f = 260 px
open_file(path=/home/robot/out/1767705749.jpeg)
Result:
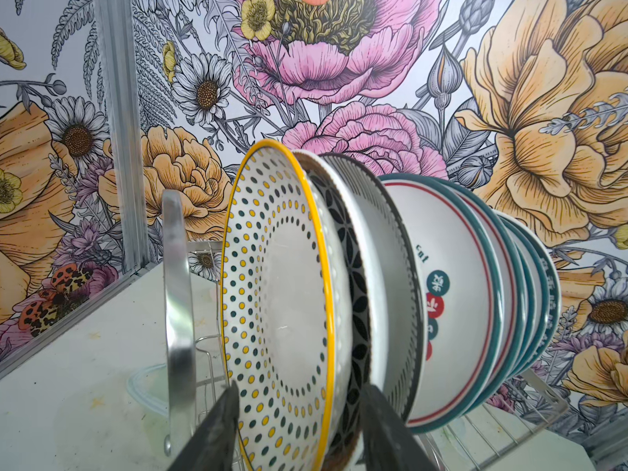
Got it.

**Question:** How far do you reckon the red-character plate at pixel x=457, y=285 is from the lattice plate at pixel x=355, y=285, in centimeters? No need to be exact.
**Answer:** About 11 cm.

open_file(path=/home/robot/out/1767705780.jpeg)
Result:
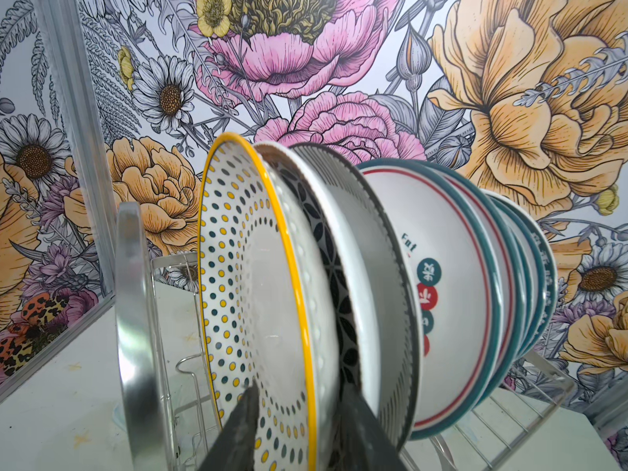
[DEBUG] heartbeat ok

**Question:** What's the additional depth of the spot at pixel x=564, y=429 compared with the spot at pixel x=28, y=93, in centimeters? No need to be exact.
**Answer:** About 16 cm.

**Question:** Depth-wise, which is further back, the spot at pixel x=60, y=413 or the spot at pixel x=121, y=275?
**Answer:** The spot at pixel x=60, y=413.

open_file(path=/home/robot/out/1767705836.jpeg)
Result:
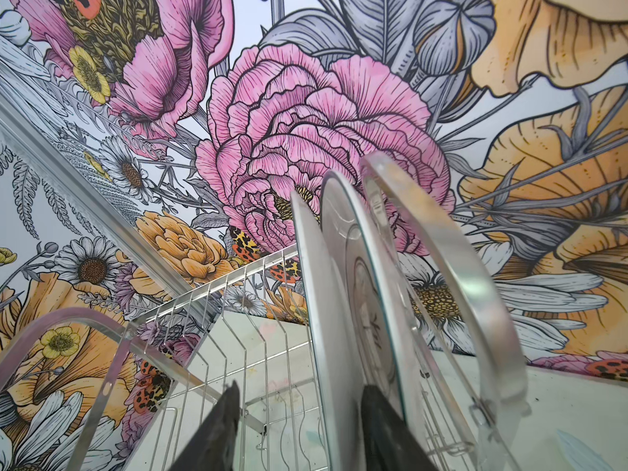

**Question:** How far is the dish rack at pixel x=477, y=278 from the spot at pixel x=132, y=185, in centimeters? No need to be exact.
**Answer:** About 56 cm.

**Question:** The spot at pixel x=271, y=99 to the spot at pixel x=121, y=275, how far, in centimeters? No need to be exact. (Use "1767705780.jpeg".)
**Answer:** About 42 cm.

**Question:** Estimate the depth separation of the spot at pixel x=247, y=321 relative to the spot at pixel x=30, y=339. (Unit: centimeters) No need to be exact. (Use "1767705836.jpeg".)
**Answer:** About 49 cm.

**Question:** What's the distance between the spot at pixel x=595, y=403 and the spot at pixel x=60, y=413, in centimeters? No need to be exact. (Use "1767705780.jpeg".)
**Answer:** About 109 cm.

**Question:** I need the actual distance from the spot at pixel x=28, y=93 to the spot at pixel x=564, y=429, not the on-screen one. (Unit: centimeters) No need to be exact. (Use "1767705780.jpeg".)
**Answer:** About 118 cm.

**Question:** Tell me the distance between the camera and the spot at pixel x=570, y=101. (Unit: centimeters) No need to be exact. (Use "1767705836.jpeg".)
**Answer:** About 21 cm.

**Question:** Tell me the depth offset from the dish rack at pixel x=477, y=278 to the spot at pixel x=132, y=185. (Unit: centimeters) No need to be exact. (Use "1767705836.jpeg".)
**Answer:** About 38 cm.

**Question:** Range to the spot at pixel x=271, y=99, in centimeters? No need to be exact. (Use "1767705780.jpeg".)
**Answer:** About 46 cm.

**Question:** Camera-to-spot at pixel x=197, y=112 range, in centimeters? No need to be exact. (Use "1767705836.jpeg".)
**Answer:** About 33 cm.

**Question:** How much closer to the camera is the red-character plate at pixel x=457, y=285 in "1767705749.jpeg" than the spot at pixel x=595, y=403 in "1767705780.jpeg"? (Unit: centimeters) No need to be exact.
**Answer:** 43 cm.

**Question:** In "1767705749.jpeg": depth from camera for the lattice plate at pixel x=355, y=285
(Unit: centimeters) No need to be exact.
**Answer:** About 12 cm.

